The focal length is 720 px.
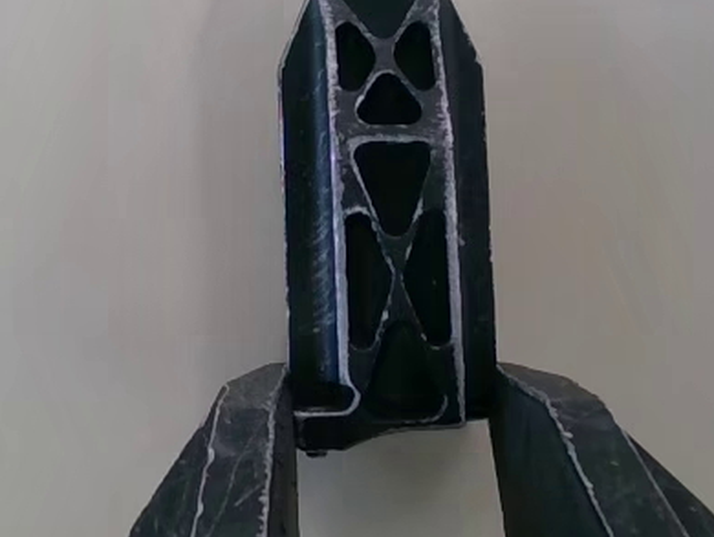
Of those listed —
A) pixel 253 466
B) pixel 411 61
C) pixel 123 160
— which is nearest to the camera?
pixel 253 466

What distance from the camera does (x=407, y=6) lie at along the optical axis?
0.09 metres

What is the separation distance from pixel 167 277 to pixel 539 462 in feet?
0.21

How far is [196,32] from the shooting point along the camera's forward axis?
0.389ft

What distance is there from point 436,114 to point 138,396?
61mm

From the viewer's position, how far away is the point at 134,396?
4.26 inches

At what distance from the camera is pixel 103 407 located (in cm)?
10.8

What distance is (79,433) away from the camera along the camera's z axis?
0.11 m

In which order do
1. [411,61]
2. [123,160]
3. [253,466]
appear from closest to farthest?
1. [253,466]
2. [411,61]
3. [123,160]

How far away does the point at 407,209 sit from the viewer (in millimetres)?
86

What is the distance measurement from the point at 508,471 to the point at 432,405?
0.038 feet

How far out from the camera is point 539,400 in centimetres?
7.8

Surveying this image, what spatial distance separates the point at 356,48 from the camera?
0.289 feet

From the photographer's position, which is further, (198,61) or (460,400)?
(198,61)

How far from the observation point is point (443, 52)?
9.0 centimetres

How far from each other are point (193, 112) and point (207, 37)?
0.01 m

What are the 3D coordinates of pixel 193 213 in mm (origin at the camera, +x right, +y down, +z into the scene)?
(-26, -9, 114)

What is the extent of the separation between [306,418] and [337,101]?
3.8cm

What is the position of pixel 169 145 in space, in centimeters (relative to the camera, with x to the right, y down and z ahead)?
(-3.0, -2.0, 11.6)

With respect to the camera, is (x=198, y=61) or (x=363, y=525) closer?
(x=363, y=525)

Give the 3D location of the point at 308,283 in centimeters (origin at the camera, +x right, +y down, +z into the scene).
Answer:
(-0.6, 0.2, 9.0)
